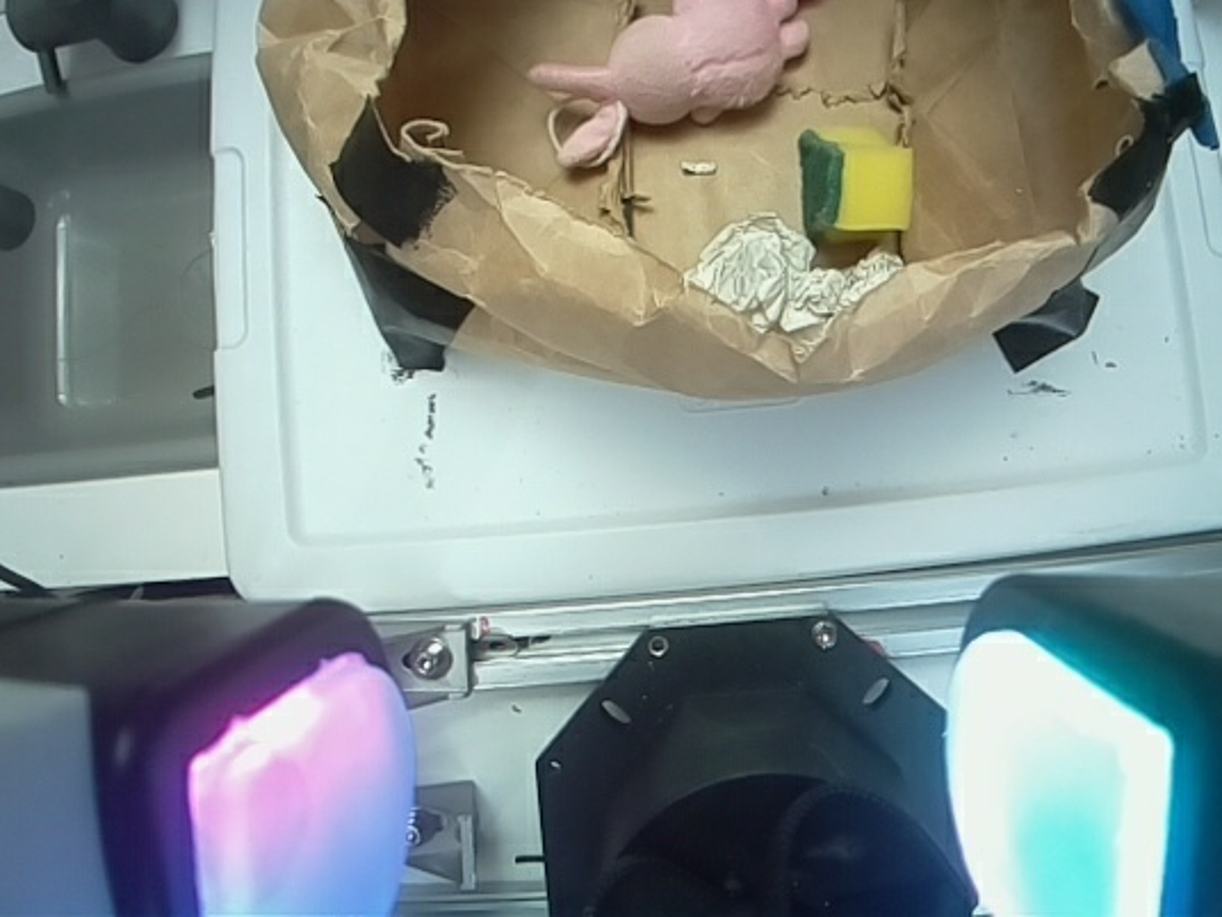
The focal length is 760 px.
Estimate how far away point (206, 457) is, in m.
0.297
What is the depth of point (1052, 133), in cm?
28.3
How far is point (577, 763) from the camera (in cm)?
25.6
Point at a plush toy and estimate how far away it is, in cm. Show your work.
Location: (707, 60)
Endpoints: (566, 95), (795, 9)
Apparent span = sqrt((795 - 566)^2 + (95 - 9)^2) = 245 px
True span: about 9.2 cm
Depth = focal length * true span / apparent span = 760 * 9.2 / 245 = 28.5 cm
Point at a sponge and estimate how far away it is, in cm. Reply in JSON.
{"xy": [856, 174], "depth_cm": 23.3}
